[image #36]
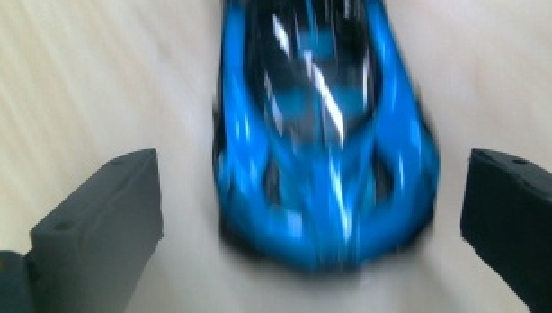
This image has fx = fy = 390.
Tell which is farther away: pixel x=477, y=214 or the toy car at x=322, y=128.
toy car at x=322, y=128
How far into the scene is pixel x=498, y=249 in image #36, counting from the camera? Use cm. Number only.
8.4
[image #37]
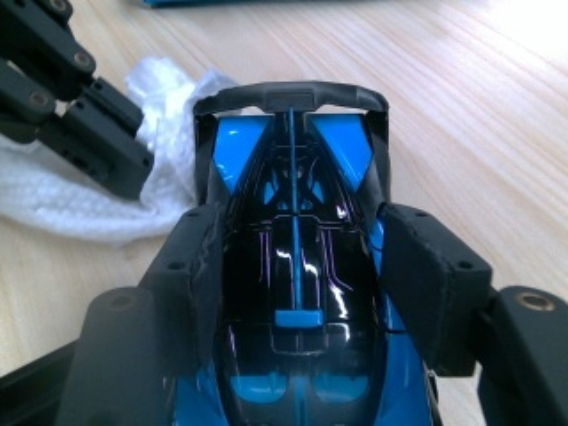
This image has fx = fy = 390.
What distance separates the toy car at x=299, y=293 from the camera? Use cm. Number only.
8.5
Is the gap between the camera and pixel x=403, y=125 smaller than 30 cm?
yes
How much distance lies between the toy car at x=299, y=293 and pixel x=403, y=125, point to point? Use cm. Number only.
12.1
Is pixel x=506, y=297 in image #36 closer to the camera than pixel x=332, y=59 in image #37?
yes
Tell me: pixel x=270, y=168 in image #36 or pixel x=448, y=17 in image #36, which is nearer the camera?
pixel x=270, y=168 in image #36
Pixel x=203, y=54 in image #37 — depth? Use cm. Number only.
20.9
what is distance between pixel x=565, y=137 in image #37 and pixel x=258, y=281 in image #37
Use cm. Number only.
16.3
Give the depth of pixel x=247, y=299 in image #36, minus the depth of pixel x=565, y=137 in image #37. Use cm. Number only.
-5.3
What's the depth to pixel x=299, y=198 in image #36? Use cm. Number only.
11.4
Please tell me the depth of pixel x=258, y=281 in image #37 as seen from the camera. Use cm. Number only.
8.8
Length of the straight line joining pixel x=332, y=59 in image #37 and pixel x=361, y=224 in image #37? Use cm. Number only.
13.7
